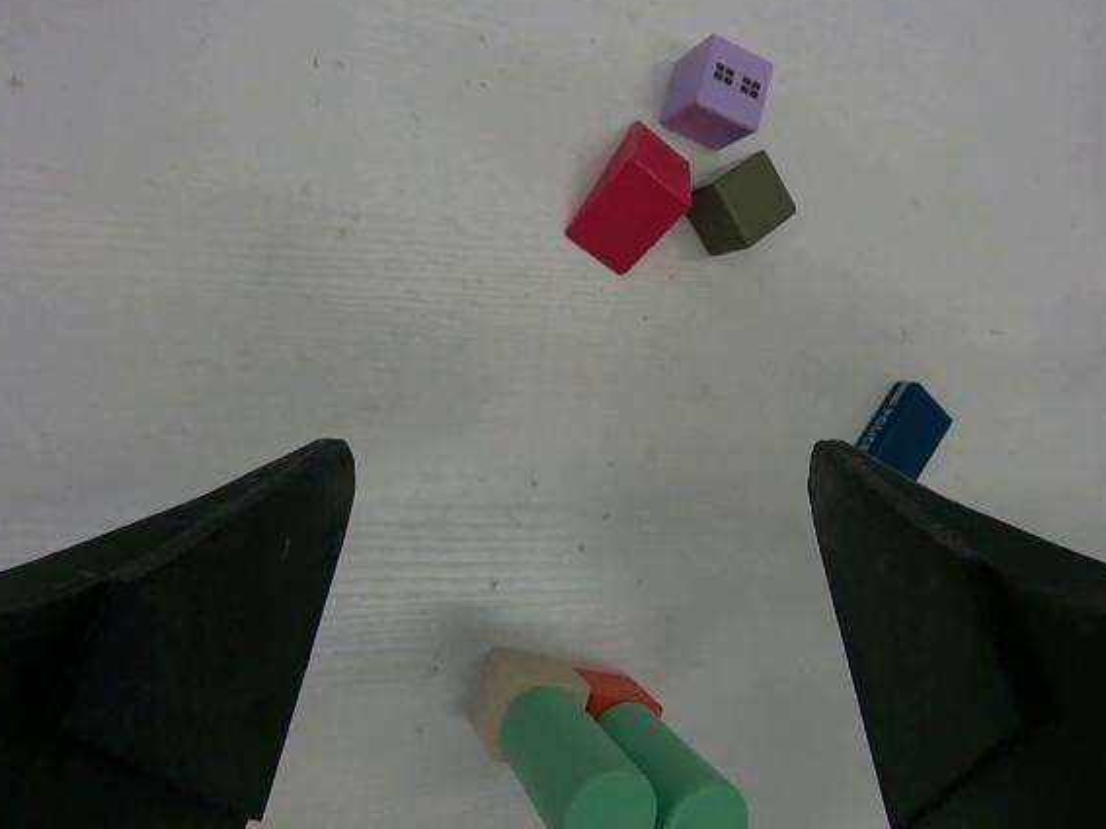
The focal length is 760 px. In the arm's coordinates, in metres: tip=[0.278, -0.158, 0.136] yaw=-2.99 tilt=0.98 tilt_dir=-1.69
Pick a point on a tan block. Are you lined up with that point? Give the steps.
Tan block: pixel (513, 671)
Where the gripper would land, going straight down: (445, 464)
Error right in the image: about 0.022 m
Error up in the image: about -0.071 m
Image right, in the arm's axes = (cos(yaw), sin(yaw)) = (cos(-2.99), sin(-2.99)) = (-0.989, -0.151)
Image up, in the arm's axes = (-sin(yaw), cos(yaw)) = (0.151, -0.989)
Move = error right * image right + error up * image up = 0.022 * (-0.989, -0.151) + (-0.071) * (0.151, -0.989) = (-0.032, 0.067) m
Target = tip + move = (0.278, -0.158) + (-0.032, 0.067) = (0.246, -0.091) m
Length of the move = sqrt((-0.032)^2 + 0.067^2) = 0.074 m
Lined up (within 0.02 m)? 0.074 >= 0.02, so no
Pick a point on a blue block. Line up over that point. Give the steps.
Blue block: pixel (908, 428)
Where the gripper would land, going straight down: (445, 464)
Error right in the image: about 0.206 m
Error up in the image: about 0.014 m
Image right, in the arm's axes = (cos(yaw), sin(yaw)) = (cos(-2.99), sin(-2.99)) = (-0.989, -0.151)
Image up, in the arm's axes = (-sin(yaw), cos(yaw)) = (0.151, -0.989)
Move = error right * image right + error up * image up = 0.206 * (-0.989, -0.151) + 0.014 * (0.151, -0.989) = (-0.202, -0.045) m
Target = tip + move = (0.278, -0.158) + (-0.202, -0.045) = (0.076, -0.203) m
Length of the move = sqrt((-0.202)^2 + (-0.045)^2) = 0.207 m
Lined up already (within 0.02 m)? 0.207 >= 0.02, so no
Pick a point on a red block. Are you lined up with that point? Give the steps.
Red block: pixel (638, 196)
Where the gripper would land, going straight down: (445, 464)
Error right in the image: about 0.064 m
Error up in the image: about 0.099 m
Image right, in the arm's axes = (cos(yaw), sin(yaw)) = (cos(-2.99), sin(-2.99)) = (-0.989, -0.151)
Image up, in the arm's axes = (-sin(yaw), cos(yaw)) = (0.151, -0.989)
Move = error right * image right + error up * image up = 0.064 * (-0.989, -0.151) + 0.099 * (0.151, -0.989) = (-0.048, -0.108) m
Target = tip + move = (0.278, -0.158) + (-0.048, -0.108) = (0.230, -0.266) m
Length of the move = sqrt((-0.048)^2 + (-0.108)^2) = 0.118 m
Lined up (within 0.02 m)? 0.118 >= 0.02, so no
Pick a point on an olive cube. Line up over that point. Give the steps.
Olive cube: pixel (744, 205)
Where the gripper would land, going straight down: (445, 464)
Error right in the image: about 0.107 m
Error up in the image: about 0.099 m
Image right, in the arm's axes = (cos(yaw), sin(yaw)) = (cos(-2.99), sin(-2.99)) = (-0.989, -0.151)
Image up, in the arm's axes = (-sin(yaw), cos(yaw)) = (0.151, -0.989)
Move = error right * image right + error up * image up = 0.107 * (-0.989, -0.151) + 0.099 * (0.151, -0.989) = (-0.091, -0.114) m
Target = tip + move = (0.278, -0.158) + (-0.091, -0.114) = (0.187, -0.272) m
Length of the move = sqrt((-0.091)^2 + (-0.114)^2) = 0.146 m
Lined up already (within 0.02 m)? 0.146 >= 0.02, so no
